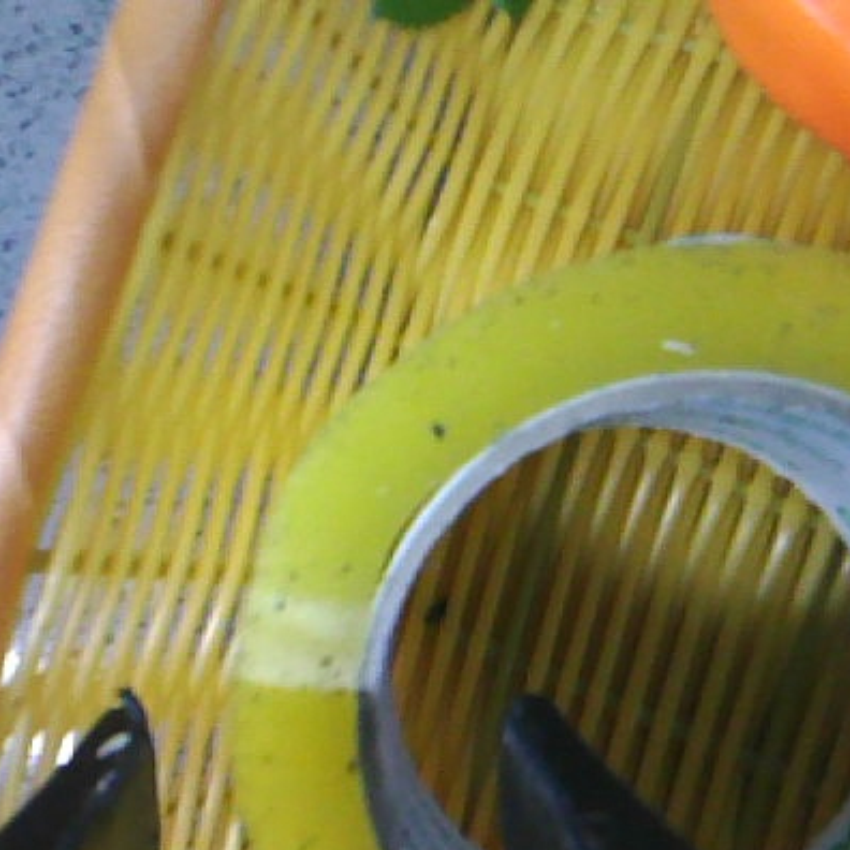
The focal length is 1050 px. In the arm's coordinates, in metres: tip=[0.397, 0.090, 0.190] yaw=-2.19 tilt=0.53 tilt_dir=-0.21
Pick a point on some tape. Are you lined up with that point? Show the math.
Tape: at (833, 365)
Going straight down, the gripper lands at: (336, 768)
Error right in the image ≈ 0.059 m
Error up in the image ≈ 0.045 m
Image right, in the arm's axes = (cos(yaw), sin(yaw)) = (cos(-2.19), sin(-2.19)) = (-0.580, -0.814)
Image up, in the arm's axes = (-sin(yaw), cos(yaw)) = (0.814, -0.580)
Move = error right · image right + error up · image up = 0.059 · (-0.580, -0.814) + 0.045 · (0.814, -0.580) = (0.002, -0.074) m
Target = tip + move = (0.397, 0.090) + (0.002, -0.074) = (0.399, 0.016) m
Length of the move = √(0.002² + (-0.074)²) = 0.074 m
Lined up (within 0.02 m)? 0.074 ≥ 0.02, so no
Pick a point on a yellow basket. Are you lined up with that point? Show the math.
Yellow basket: at (303, 181)
Going straight down, the gripper lands at: (336, 768)
Error right in the image ≈ -0.007 m
Error up in the image ≈ 0.084 m
Image right, in the arm's axes = (cos(yaw), sin(yaw)) = (cos(-2.19), sin(-2.19)) = (-0.580, -0.814)
Image up, in the arm's axes = (-sin(yaw), cos(yaw)) = (0.814, -0.580)
Move = error right · image right + error up · image up = -0.007 · (-0.580, -0.814) + 0.084 · (0.814, -0.580) = (0.072, -0.043) m
Target = tip + move = (0.397, 0.090) + (0.072, -0.043) = (0.469, 0.047) m
Length of the move = √(0.072² + (-0.043)²) = 0.084 m
Lined up (within 0.02 m)? 0.084 ≥ 0.02, so no
